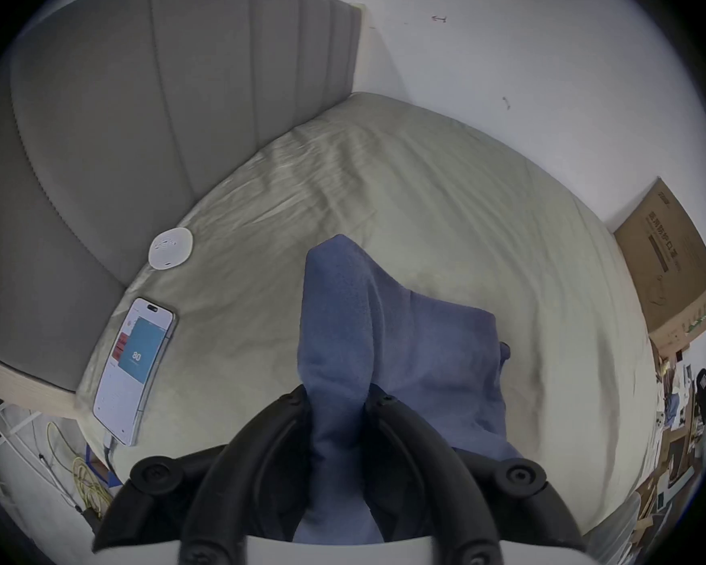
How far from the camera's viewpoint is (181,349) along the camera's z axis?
6.97 inches

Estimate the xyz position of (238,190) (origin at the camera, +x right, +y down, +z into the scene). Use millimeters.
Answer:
(-169, -138, 296)

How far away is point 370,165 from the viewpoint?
372 millimetres

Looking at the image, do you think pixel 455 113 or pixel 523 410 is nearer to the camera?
pixel 523 410

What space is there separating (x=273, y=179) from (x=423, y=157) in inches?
12.30

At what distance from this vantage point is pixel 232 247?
24.5cm

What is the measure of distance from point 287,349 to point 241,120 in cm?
35.3

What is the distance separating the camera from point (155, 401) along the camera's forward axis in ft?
0.475

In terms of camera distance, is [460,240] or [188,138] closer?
[188,138]

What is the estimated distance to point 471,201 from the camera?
1.208 ft

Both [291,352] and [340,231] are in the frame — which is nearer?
[291,352]

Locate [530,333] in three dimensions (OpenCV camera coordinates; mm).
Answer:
(242, 67, 247)

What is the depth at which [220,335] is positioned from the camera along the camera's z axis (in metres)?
0.192

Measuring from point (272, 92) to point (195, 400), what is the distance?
0.481 meters

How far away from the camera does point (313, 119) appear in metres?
0.486

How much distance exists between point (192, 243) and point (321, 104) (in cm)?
53.5

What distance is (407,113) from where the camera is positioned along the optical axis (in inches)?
24.06

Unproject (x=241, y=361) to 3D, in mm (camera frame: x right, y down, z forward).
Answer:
(-101, 72, 184)

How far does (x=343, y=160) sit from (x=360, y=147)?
2.94 inches

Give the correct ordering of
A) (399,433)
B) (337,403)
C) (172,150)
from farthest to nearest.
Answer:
(172,150) → (337,403) → (399,433)

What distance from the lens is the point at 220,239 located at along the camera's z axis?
248mm

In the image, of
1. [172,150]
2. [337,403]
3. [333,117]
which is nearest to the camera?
[337,403]

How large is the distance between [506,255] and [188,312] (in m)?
0.436
